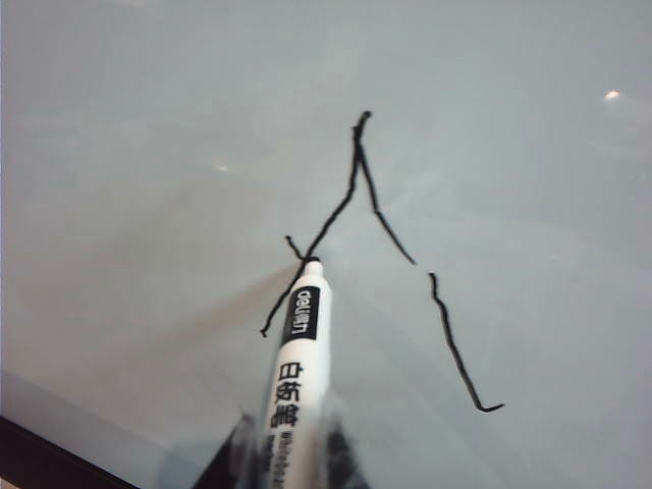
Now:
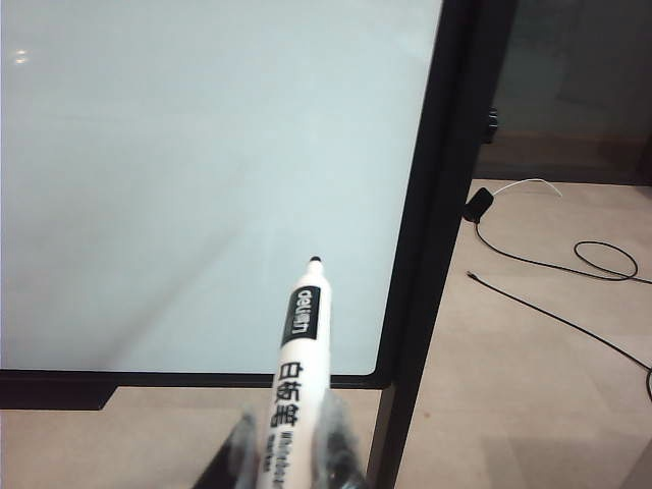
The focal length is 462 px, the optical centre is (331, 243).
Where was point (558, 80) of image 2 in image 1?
out of view
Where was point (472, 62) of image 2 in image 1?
out of view
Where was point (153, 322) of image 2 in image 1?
out of view
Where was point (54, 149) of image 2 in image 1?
out of view
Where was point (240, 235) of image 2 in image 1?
out of view
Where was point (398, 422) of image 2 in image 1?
out of view
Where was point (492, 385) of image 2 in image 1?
out of view
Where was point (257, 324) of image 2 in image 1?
out of view
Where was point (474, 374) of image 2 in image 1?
out of view
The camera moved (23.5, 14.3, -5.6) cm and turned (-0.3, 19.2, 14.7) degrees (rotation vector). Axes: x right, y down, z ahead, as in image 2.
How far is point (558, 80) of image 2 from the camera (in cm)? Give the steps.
In image 1: out of view, so can't triangulate
Estimated depth ≈ 220.7 cm
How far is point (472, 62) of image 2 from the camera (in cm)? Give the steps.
In image 1: out of view, so can't triangulate
Estimated depth ≈ 25.0 cm
